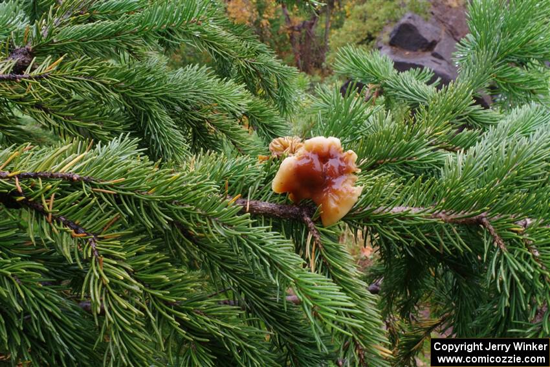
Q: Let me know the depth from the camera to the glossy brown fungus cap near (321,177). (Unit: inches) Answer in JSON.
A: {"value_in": 16.2}
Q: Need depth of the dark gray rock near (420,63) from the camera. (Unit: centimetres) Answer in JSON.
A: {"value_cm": 314.5}
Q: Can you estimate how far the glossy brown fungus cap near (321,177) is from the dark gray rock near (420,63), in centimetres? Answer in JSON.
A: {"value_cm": 291.3}
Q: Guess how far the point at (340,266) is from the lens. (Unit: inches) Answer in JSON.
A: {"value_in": 15.6}
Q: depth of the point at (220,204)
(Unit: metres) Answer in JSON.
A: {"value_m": 0.377}
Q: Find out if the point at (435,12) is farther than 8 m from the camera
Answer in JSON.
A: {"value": false}
